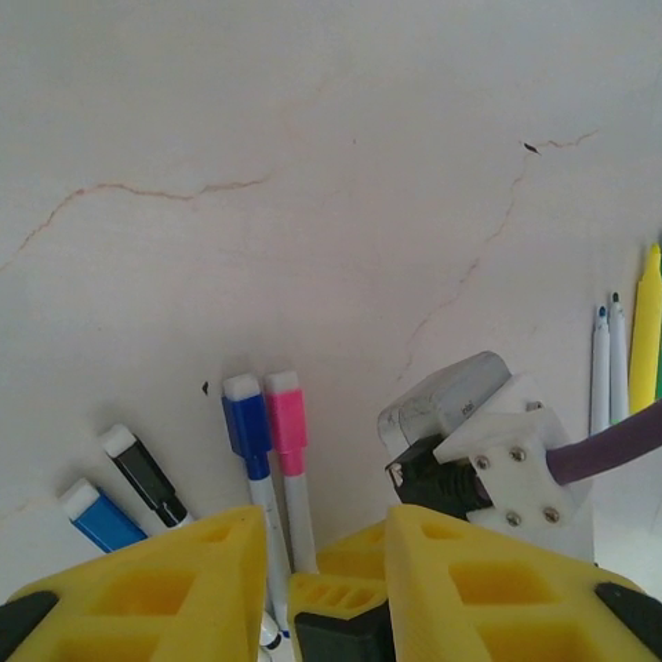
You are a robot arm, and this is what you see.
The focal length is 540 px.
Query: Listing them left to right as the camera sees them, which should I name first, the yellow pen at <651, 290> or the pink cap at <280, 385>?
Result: The pink cap
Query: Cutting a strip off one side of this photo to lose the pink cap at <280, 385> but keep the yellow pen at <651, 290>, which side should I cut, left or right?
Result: Left
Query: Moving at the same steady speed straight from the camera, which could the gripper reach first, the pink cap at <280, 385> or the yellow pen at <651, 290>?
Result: The pink cap
